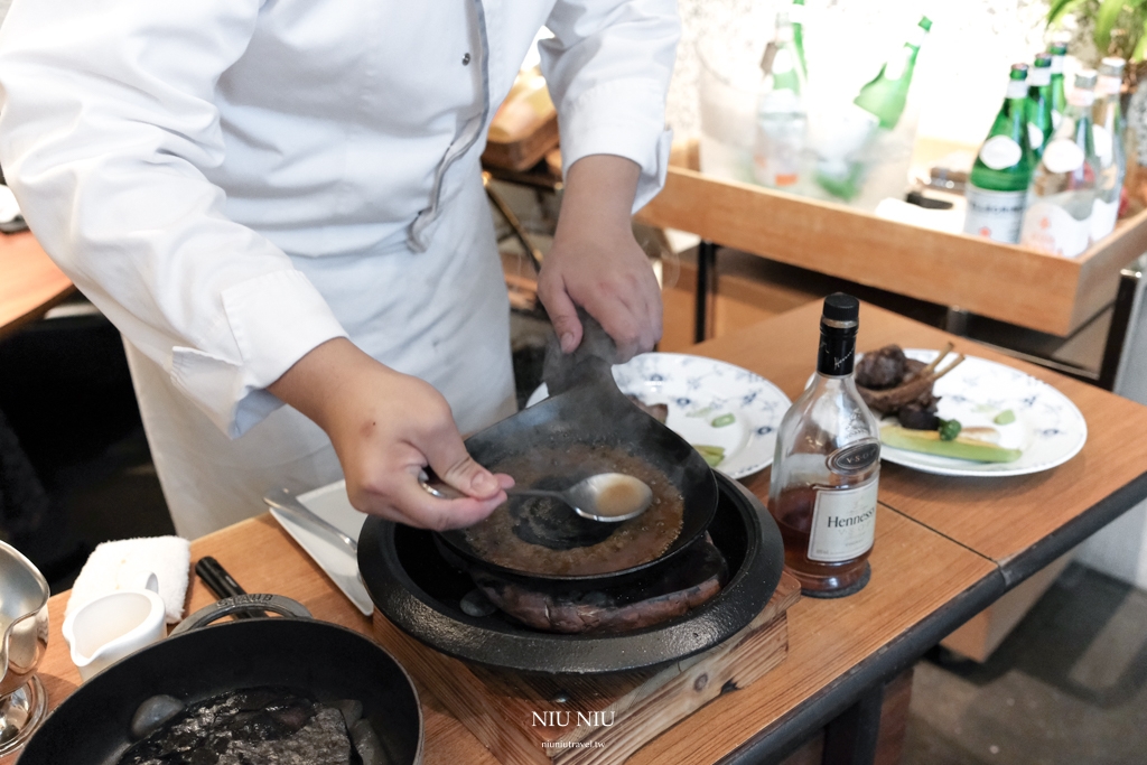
**Sanity check: how long is the cast iron serving plate at pixel (544,653) really?
[A] 11.4 inches
[B] 20.6 inches**
[A]

**Estimate the hennessy bottle at pixel (828,467)'s real width, not how big it looks in the image.
[A] 12.9 inches
[B] 3.5 inches
[C] 8.4 inches
[D] 5.4 inches**
[B]

**what length is the metal spoon at pixel (579,495)
[A] 10.8 inches
[B] 5.1 inches
[C] 7.4 inches
[D] 3.5 inches**
[C]

**If you measured the hennessy bottle at pixel (828,467) with a tape, what would you get along its longest side?
[A] 39.6 inches
[B] 10.2 inches
[C] 20.1 inches**
[B]

**Measure the cast iron serving plate at pixel (544,653) to the hennessy bottle at pixel (828,467), straight line.
[A] 12.4 inches
[B] 2.9 inches
[C] 6.0 inches
[D] 25.6 inches**
[A]

